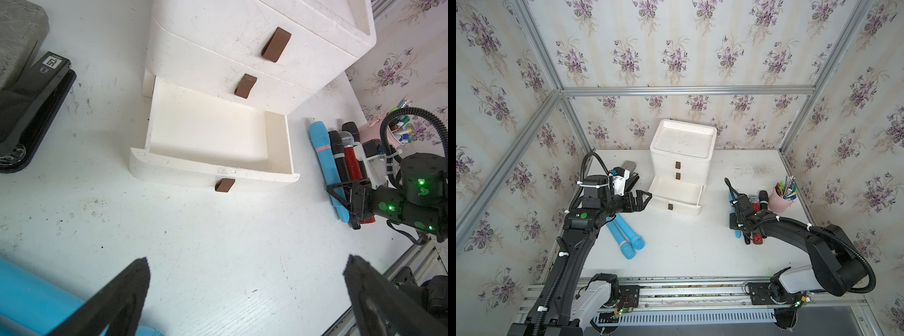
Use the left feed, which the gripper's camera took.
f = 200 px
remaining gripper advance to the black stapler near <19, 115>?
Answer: 149 millimetres
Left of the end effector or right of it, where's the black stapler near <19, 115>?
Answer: left
